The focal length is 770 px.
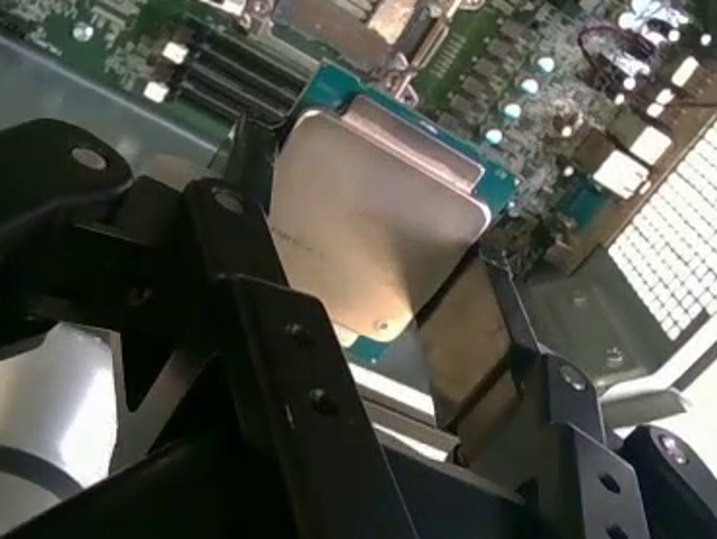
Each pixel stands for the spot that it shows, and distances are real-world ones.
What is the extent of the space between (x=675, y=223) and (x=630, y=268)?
0.029 metres

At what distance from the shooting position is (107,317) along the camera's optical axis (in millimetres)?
101

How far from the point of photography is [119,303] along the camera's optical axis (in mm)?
102

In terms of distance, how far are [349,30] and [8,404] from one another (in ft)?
0.828

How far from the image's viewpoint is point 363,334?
0.159 metres

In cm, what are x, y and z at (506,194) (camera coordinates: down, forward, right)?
(-1.4, 14.4, 2.8)

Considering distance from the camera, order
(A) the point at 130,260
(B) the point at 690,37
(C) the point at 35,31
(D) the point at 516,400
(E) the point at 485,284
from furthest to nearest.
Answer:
1. (B) the point at 690,37
2. (C) the point at 35,31
3. (E) the point at 485,284
4. (D) the point at 516,400
5. (A) the point at 130,260

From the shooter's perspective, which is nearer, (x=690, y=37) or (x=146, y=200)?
(x=146, y=200)

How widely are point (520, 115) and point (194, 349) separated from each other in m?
0.313

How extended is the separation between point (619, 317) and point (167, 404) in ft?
0.925

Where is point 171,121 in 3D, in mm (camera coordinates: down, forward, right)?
(-71, 360, -89)

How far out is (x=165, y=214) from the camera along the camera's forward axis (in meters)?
0.109

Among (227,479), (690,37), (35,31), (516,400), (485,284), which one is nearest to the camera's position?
(227,479)

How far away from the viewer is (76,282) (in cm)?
9.8

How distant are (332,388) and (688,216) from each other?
29.5cm

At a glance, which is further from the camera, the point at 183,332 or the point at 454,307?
the point at 454,307

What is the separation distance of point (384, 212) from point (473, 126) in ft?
0.817

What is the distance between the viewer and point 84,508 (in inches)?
2.64

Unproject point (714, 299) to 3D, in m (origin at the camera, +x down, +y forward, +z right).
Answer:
(0.011, 0.295, 0.135)

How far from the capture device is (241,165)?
127mm

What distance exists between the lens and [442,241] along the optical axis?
0.146 meters

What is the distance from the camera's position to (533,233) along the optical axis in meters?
0.410
